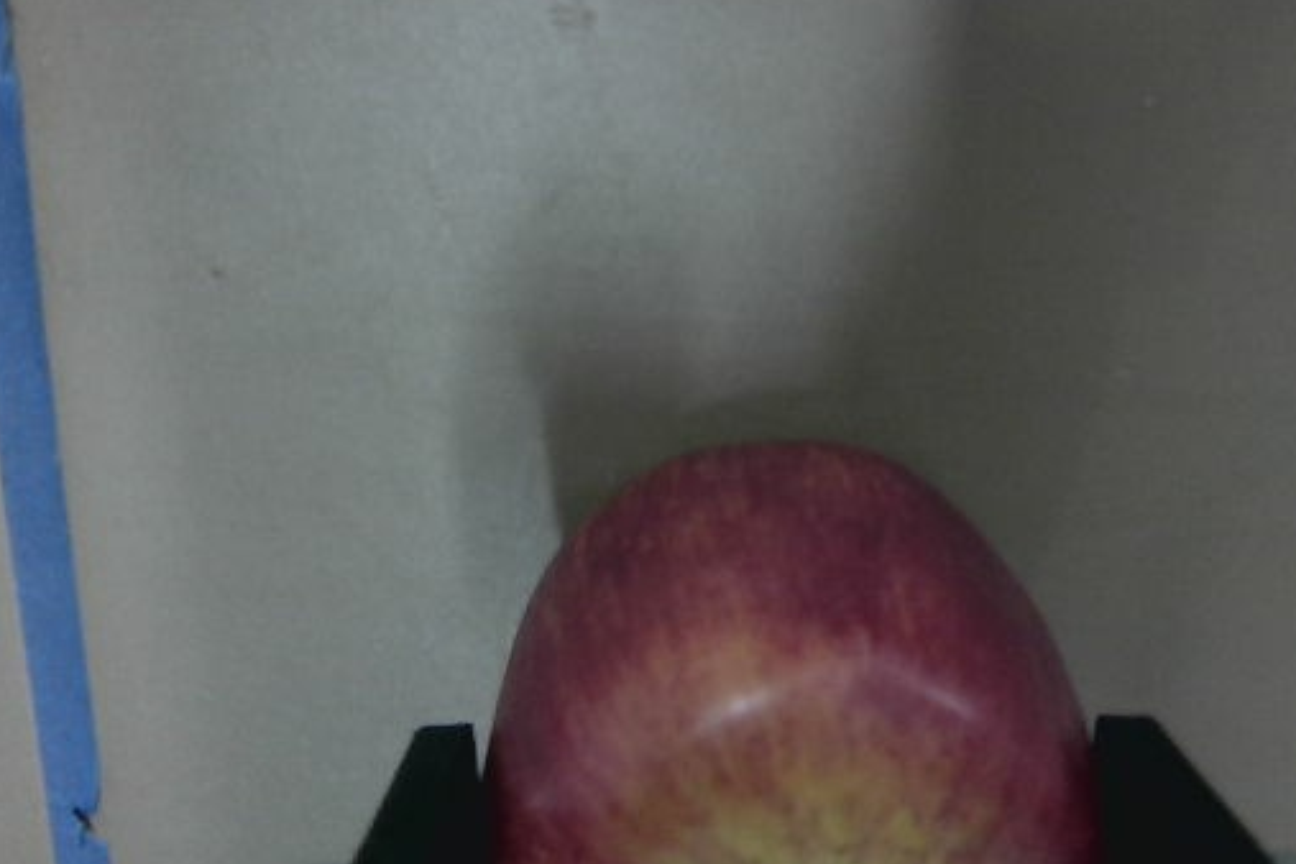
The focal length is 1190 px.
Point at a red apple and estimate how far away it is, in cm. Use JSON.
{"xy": [791, 722], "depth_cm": 13.1}
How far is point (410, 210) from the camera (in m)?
0.176
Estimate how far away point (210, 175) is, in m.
0.176
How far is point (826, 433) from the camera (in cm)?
18.3
